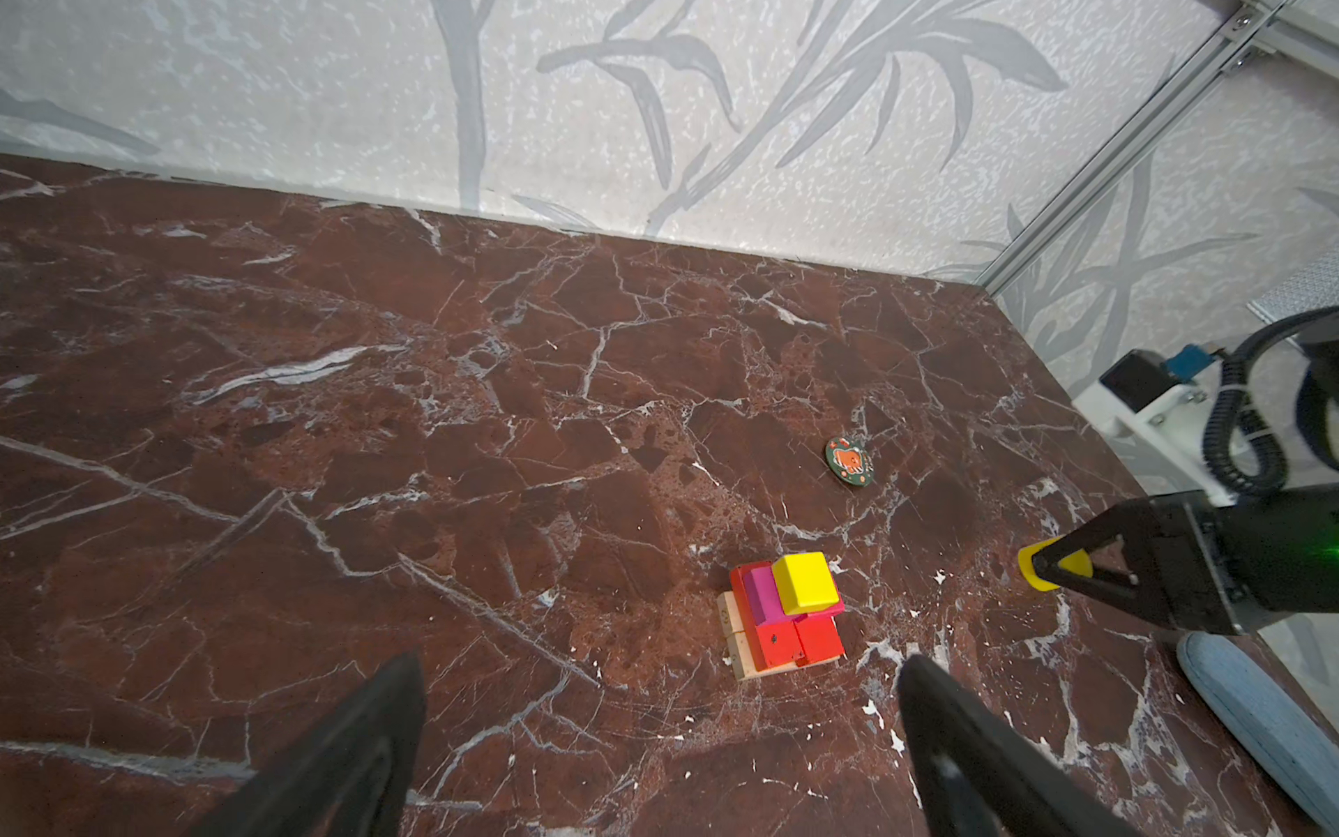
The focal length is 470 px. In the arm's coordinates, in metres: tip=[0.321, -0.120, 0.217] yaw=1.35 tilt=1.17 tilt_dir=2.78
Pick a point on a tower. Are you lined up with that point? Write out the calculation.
Tower: pixel (787, 616)
Going straight down, the gripper lands at: (542, 777)
Error right in the image: about 0.133 m
Error up in the image: about 0.074 m
Image right, in the arm's axes = (cos(yaw), sin(yaw)) = (cos(1.35), sin(1.35)) = (0.219, 0.976)
Image up, in the arm's axes = (-sin(yaw), cos(yaw)) = (-0.976, 0.219)
Move = error right * image right + error up * image up = 0.133 * (0.219, 0.976) + 0.074 * (-0.976, 0.219) = (-0.043, 0.146) m
Target = tip + move = (0.321, -0.120) + (-0.043, 0.146) = (0.278, 0.026) m
Length of the move = sqrt((-0.043)^2 + 0.146^2) = 0.152 m
Lined up (within 0.02 m)? 0.152 >= 0.02, so no
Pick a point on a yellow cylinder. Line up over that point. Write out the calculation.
Yellow cylinder: pixel (1031, 577)
Going straight down, the gripper lands at: (542, 777)
Error right in the image: about 0.328 m
Error up in the image: about 0.109 m
Image right, in the arm's axes = (cos(yaw), sin(yaw)) = (cos(1.35), sin(1.35)) = (0.219, 0.976)
Image up, in the arm's axes = (-sin(yaw), cos(yaw)) = (-0.976, 0.219)
Move = error right * image right + error up * image up = 0.328 * (0.219, 0.976) + 0.109 * (-0.976, 0.219) = (-0.035, 0.344) m
Target = tip + move = (0.321, -0.120) + (-0.035, 0.344) = (0.286, 0.224) m
Length of the move = sqrt((-0.035)^2 + 0.344^2) = 0.346 m
Already lined up (within 0.02 m)? 0.346 >= 0.02, so no
